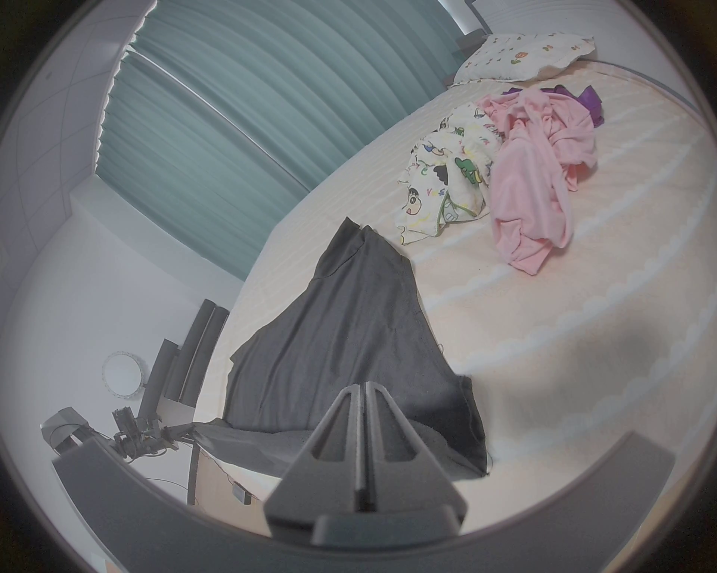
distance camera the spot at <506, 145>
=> About 6.1 inches.
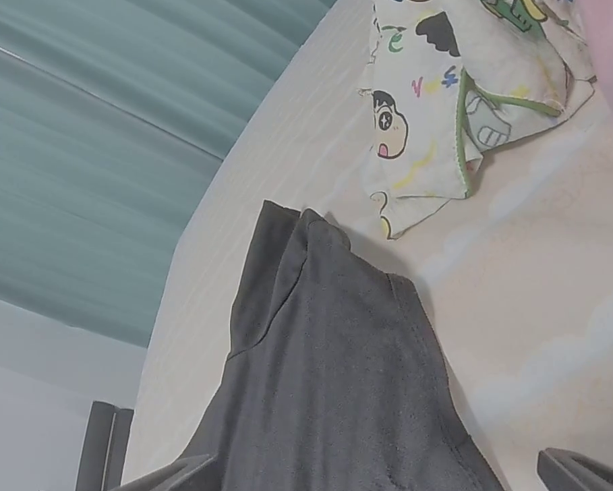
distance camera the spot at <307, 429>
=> About 7.5 inches.
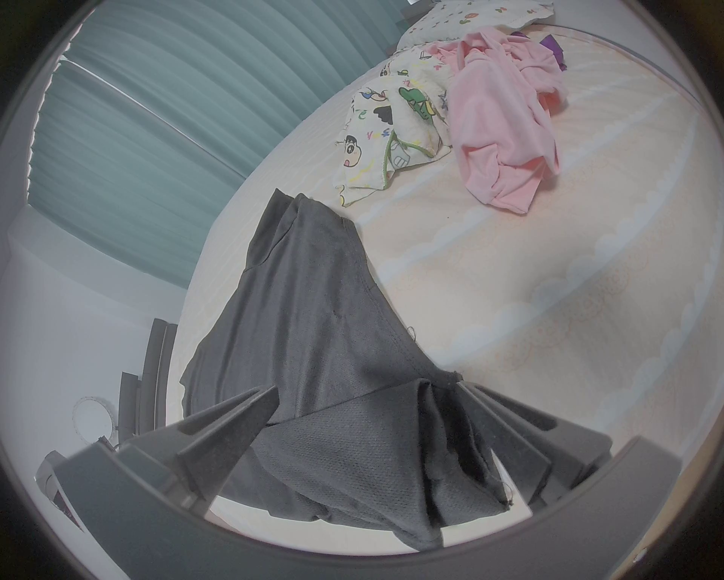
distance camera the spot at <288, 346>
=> About 7.4 inches.
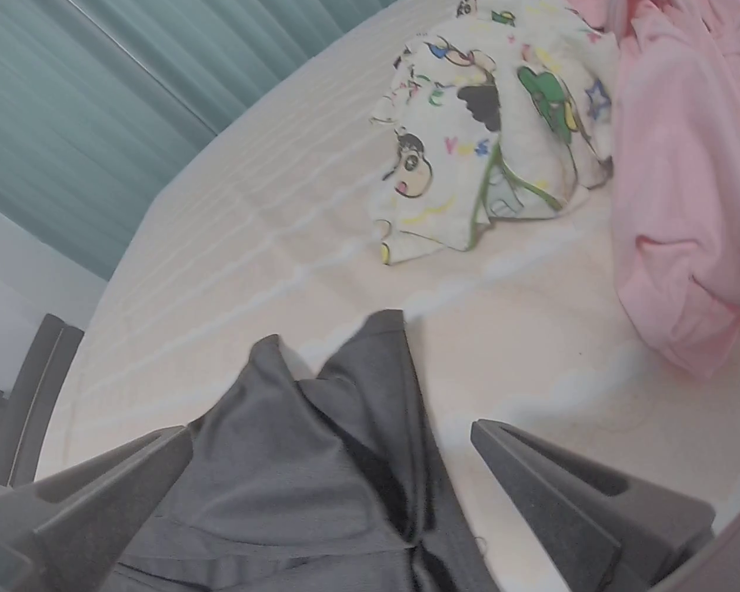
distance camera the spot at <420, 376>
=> About 6.4 inches.
